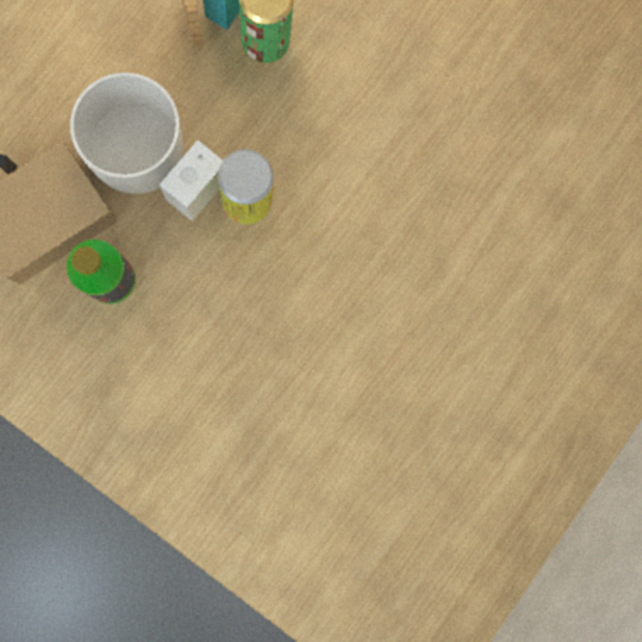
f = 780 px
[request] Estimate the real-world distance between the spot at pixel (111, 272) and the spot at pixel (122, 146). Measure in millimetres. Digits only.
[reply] 219
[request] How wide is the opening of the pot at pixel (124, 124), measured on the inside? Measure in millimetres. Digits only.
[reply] 124
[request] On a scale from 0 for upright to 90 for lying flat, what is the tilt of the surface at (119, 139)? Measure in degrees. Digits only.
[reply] 90
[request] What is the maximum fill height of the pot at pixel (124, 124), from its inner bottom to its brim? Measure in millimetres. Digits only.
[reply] 87
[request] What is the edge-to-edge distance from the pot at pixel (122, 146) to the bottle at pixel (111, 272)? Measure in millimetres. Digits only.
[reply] 81
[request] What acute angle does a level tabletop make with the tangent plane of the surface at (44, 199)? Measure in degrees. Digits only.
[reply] 0
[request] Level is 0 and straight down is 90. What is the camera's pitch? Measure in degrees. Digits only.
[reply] 83
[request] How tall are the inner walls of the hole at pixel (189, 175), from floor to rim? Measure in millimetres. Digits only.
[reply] 4
